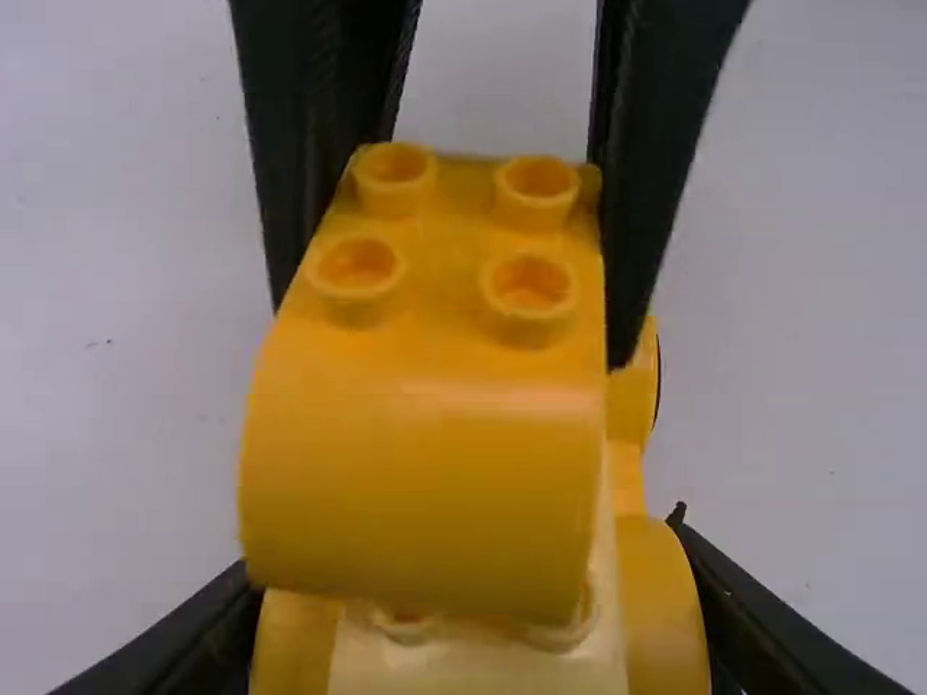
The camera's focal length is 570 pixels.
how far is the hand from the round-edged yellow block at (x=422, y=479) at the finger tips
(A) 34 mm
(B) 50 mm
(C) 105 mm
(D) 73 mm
(B) 50 mm
